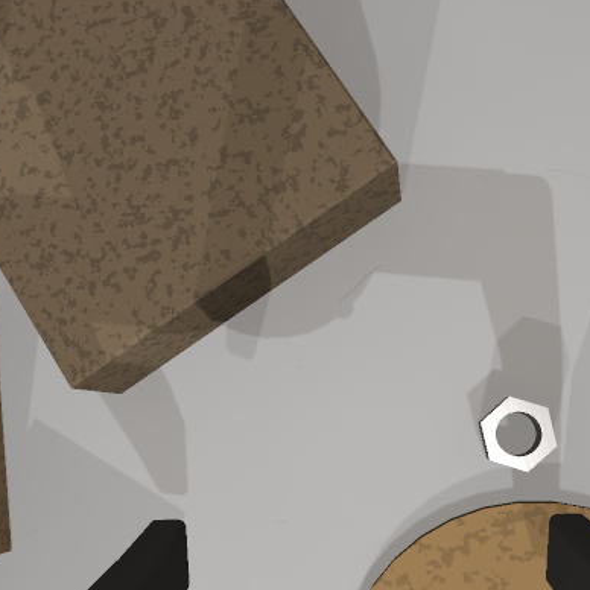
Prompt: Still short of the box @ column 130, row 149 after the jaws advance 10 mm straight ahead? Write 1 for yes and 0 for no.
Response: 1

Prompt: To line the hand up with the nut, how far left or right, and how far up or down in millimeters?
Response: 41 mm right, then 22 mm up.

Prompt: In the direction the fingers point, how far is the nut ahead of the jaws in millimeters?
Response: 10 mm.

Prompt: What lateral offset do the fingertips have to make up to be aligned with the box @ column 130, row 149 in millimeters?
Response: 55 mm left.

Prompt: From the gripper's perspective, how far above or below its aim is the box @ column 130, row 149 in millimeters?
Response: 91 mm up.

